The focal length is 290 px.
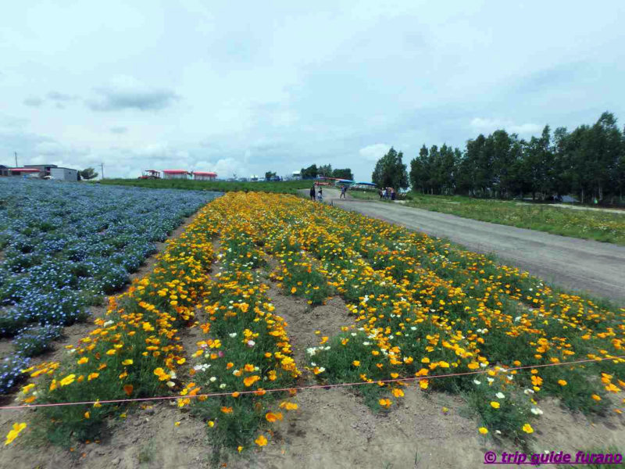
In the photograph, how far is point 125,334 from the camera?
360 cm

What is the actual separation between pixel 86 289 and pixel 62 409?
141 inches

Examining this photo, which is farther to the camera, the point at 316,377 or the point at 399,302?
the point at 399,302

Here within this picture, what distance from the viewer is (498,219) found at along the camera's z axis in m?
19.6

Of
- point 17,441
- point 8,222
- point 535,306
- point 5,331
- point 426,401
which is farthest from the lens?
point 8,222

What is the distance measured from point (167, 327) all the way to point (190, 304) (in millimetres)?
1056

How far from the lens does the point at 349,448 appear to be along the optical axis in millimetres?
2746

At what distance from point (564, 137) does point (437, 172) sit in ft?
76.1

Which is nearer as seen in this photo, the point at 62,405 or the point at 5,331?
the point at 62,405

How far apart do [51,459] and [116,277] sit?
411 cm

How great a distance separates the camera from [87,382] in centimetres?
279

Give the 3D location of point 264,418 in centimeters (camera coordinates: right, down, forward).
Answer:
(-48, 186, 293)

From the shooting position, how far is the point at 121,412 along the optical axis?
9.31 feet

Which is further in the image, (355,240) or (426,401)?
(355,240)

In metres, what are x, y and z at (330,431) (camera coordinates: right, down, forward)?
(0.19, 1.99, 2.94)

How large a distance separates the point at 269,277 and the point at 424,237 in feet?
23.4

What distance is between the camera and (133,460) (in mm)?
2471

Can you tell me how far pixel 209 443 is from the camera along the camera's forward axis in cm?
266

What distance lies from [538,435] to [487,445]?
590mm

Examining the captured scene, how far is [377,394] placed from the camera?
3.36 metres

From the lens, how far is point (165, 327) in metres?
4.15

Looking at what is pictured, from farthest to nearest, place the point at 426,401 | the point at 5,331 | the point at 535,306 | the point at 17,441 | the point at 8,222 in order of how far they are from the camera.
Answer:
the point at 8,222 → the point at 535,306 → the point at 5,331 → the point at 426,401 → the point at 17,441

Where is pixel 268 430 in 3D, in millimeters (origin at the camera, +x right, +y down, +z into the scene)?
(-430, 1905, 2824)
